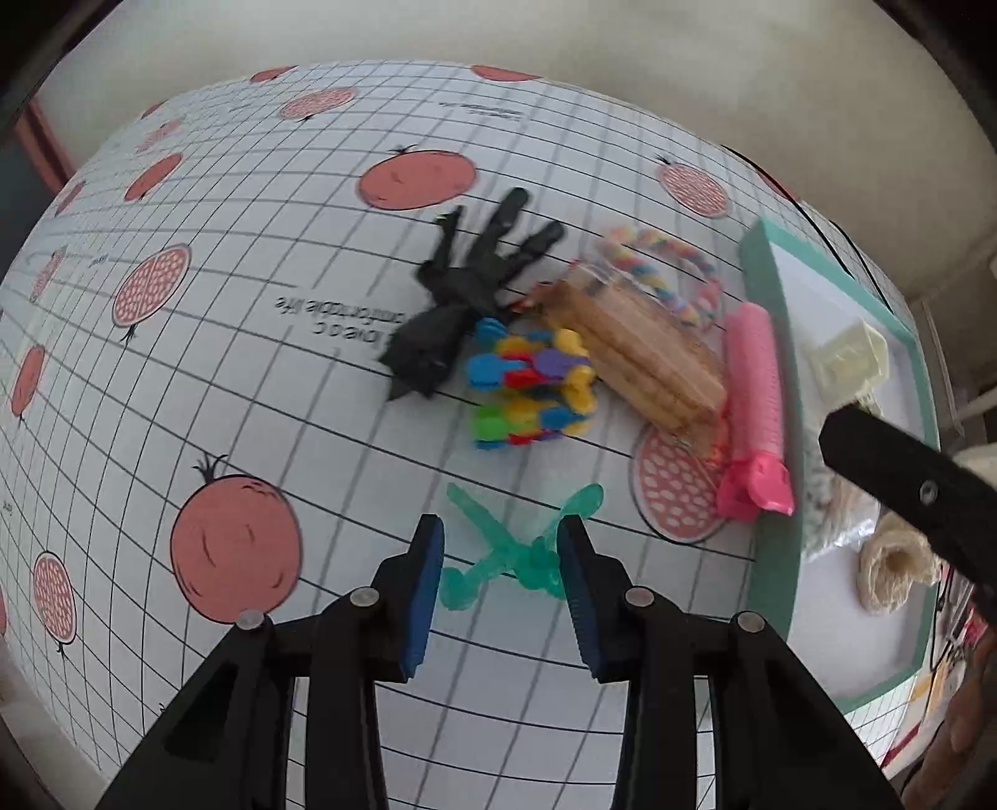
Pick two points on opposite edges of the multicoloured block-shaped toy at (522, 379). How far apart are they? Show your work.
Physical size ≈ 3.9 cm
Endpoints: (471, 385), (594, 371)
Size in the image = √((594 − 471)² + (385 − 371)²) = 124 px
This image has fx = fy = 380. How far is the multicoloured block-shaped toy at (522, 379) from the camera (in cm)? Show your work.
Distance = focal length × physical size / size in the image = 380 × 3.9 / 124 = 12.0 cm
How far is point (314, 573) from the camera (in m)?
0.126
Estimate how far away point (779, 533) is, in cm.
12.9
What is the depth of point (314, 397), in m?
0.145
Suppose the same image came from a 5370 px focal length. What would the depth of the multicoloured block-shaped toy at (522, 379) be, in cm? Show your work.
Distance = focal length × physical size / size in the image = 5370 × 3.9 / 124 = 168.9 cm
